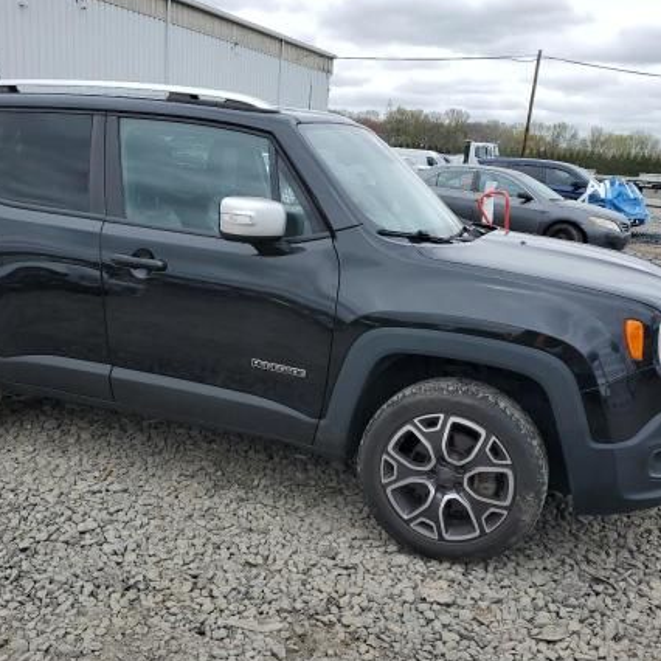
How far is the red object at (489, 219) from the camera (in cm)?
466.8
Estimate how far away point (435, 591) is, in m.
2.90
